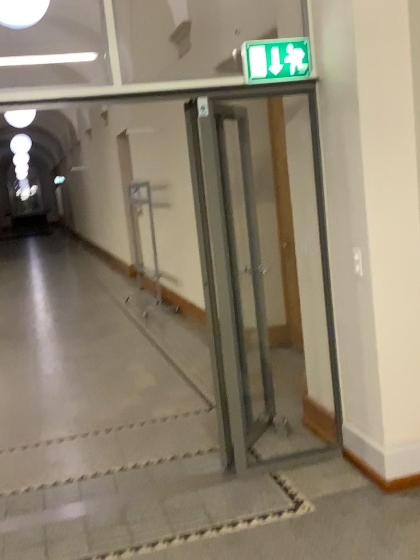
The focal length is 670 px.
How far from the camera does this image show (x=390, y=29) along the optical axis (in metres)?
3.20

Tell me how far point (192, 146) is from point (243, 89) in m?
0.40

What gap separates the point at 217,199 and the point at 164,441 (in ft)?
5.52

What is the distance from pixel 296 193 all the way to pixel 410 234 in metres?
0.89

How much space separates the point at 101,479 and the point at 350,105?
2.50 meters

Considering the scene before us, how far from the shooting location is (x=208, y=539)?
314cm

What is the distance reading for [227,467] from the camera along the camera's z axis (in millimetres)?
3898

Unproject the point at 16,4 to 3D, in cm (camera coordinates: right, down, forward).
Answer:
(-137, -196, 467)

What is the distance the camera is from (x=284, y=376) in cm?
497

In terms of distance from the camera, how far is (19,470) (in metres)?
4.14

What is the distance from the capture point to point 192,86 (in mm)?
3412

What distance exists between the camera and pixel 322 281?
13.0 ft

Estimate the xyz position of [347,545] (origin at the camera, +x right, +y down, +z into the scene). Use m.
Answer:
(0.60, 1.17, 2.98)

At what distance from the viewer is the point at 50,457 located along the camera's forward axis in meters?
4.28

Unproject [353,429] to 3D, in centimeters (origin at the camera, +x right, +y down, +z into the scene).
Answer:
(82, 85, 383)

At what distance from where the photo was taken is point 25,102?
10.6ft

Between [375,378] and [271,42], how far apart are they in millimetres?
1940

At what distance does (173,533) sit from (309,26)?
2716 mm
